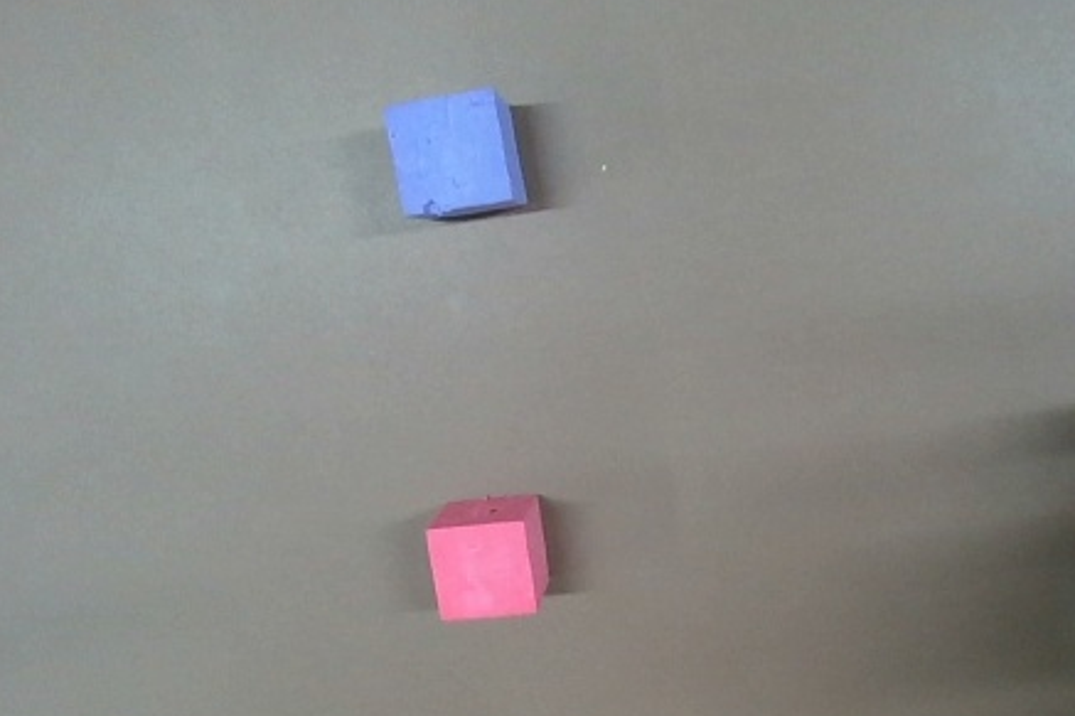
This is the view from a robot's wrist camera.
### If the purple-blue cube at (456, 151) is your reference, is the pinkish-red cube at (488, 544) up or down in this image?
Down.

### Would you say the purple-blue cube at (456, 151) is wider than 4 in?
No.

